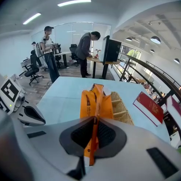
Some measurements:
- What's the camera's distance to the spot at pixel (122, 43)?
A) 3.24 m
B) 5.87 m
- A)
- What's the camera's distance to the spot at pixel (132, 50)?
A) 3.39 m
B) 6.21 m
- A)
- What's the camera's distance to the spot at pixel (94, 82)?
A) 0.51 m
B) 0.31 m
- A)
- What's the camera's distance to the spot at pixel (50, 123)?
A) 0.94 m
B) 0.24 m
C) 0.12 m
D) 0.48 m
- B)
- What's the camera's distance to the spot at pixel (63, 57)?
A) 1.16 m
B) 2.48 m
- B)
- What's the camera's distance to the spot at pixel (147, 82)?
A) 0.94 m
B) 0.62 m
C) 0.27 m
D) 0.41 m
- B)
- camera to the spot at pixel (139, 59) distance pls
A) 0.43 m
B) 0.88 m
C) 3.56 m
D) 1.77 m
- C)
